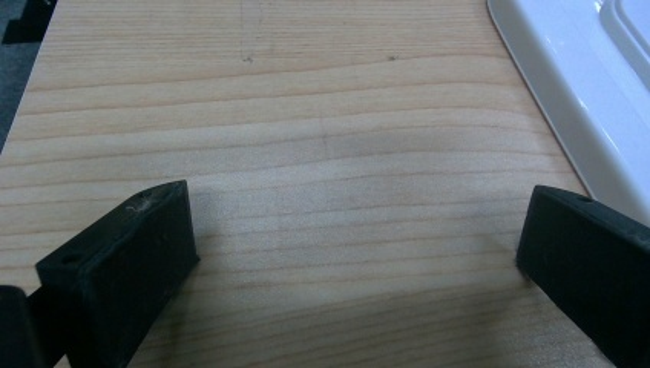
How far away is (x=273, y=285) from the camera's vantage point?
9.3 cm

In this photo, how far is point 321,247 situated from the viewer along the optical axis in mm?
97

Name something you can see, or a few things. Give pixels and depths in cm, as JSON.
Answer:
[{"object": "white lid", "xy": [583, 78], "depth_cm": 11.2}]

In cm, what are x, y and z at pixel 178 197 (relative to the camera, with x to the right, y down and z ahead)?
(-3.3, 0.3, 7.5)

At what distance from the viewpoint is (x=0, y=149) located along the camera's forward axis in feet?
0.373

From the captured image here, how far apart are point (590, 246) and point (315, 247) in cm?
6.4

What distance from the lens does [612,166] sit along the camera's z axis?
10.0 cm

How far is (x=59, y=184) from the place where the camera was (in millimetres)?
105

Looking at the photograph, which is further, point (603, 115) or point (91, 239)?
point (603, 115)

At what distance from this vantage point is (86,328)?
5.4 centimetres

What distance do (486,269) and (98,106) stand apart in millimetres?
139

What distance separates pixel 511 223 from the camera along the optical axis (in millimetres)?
100

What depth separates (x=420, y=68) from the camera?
0.125m

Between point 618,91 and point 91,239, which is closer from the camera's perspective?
point 91,239

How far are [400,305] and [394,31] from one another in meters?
0.104

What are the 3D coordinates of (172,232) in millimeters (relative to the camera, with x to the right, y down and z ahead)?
(-34, 11, 73)

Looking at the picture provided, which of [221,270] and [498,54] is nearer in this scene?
[221,270]
